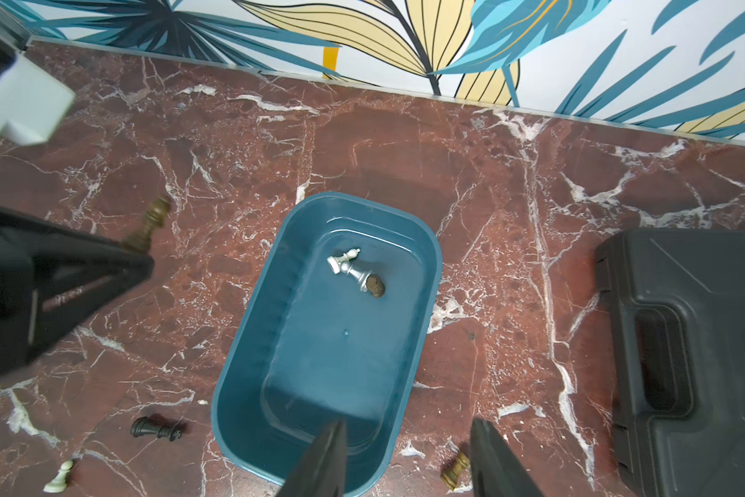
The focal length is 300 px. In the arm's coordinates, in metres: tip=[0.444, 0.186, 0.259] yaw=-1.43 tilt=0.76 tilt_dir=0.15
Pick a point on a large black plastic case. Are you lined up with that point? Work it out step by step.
Large black plastic case: at (724, 306)
Where the gripper would land, going straight down: (408, 389)
Offset right in the image ≈ 0.286 m
Offset up in the image ≈ 0.068 m
Image right, in the arm's axes = (cos(yaw), sin(yaw)) = (cos(-1.43), sin(-1.43)) = (0.140, -0.990)
Image up, in the arm's axes = (-sin(yaw), cos(yaw)) = (0.990, 0.140)
Move = offset right × image right + offset up × image up = 0.286 × (0.140, -0.990) + 0.068 × (0.990, 0.140) = (0.107, -0.274) m
Target = tip + move = (0.444, 0.186) + (0.107, -0.274) = (0.551, -0.088) m
Distance to move = √(0.107² + (-0.274)²) = 0.294 m
Lined up (within 0.02 m)? 0.294 ≥ 0.02, so no
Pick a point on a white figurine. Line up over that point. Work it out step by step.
White figurine: at (55, 486)
Where the gripper would land, going straight down: (408, 389)
Offset right in the image ≈ -0.354 m
Offset up in the image ≈ -0.092 m
Image right, in the arm's axes = (cos(yaw), sin(yaw)) = (cos(-1.43), sin(-1.43)) = (0.140, -0.990)
Image up, in the arm's axes = (-sin(yaw), cos(yaw)) = (0.990, 0.140)
Move = offset right × image right + offset up × image up = -0.354 × (0.140, -0.990) + (-0.092) × (0.990, 0.140) = (-0.141, 0.338) m
Target = tip + move = (0.444, 0.186) + (-0.141, 0.338) = (0.303, 0.524) m
Distance to move = √((-0.141)² + 0.338²) = 0.366 m
Already lined up (within 0.02 m)? 0.366 ≥ 0.02, so no
